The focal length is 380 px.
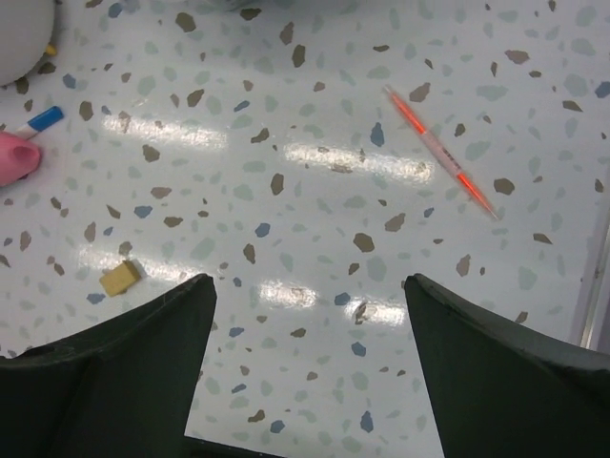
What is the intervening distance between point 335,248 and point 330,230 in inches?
0.70

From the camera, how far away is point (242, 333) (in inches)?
14.50

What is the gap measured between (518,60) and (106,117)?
389mm

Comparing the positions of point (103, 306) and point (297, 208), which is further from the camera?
point (103, 306)

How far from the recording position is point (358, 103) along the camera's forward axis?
1.127ft

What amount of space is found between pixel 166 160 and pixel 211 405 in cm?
24.7

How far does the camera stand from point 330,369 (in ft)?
1.194

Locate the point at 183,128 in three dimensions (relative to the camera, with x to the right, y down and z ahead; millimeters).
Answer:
(-124, -102, 358)

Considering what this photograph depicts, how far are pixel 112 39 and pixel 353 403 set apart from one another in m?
0.422

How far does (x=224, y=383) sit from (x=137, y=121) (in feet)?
0.888

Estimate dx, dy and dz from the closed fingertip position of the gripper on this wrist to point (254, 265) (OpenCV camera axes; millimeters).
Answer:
(-54, 12, 213)

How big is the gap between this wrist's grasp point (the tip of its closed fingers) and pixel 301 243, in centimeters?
20.8

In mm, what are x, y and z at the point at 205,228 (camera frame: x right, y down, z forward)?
(-104, -6, 364)

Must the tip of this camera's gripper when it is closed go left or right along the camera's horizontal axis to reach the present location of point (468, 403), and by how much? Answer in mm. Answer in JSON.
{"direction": "right", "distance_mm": 39}

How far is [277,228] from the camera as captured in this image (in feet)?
1.175

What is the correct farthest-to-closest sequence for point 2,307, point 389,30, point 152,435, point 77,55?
point 2,307
point 77,55
point 389,30
point 152,435

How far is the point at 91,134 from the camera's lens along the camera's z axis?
366mm

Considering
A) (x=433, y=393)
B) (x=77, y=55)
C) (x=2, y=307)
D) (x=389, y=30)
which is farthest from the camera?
(x=2, y=307)

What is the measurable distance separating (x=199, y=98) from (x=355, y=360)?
0.954ft

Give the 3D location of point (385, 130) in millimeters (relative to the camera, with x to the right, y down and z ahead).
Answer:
(67, -96, 344)

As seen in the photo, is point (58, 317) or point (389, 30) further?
point (58, 317)

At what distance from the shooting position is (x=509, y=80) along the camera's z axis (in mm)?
331

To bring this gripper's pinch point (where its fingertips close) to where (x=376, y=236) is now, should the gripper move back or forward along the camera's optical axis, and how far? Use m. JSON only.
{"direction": "forward", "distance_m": 0.202}

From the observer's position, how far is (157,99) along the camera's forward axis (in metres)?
0.358

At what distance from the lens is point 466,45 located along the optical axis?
33.2 centimetres

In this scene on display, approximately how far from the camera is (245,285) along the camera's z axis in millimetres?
365

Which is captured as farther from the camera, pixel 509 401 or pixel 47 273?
pixel 47 273
